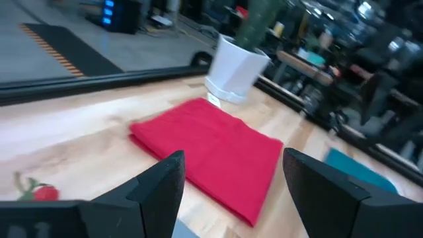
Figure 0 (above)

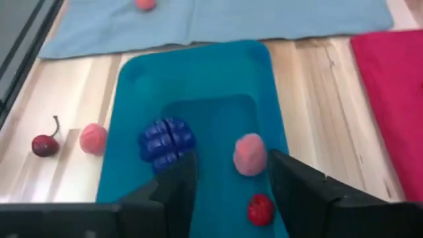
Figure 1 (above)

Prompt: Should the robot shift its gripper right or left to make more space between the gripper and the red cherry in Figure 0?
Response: Right

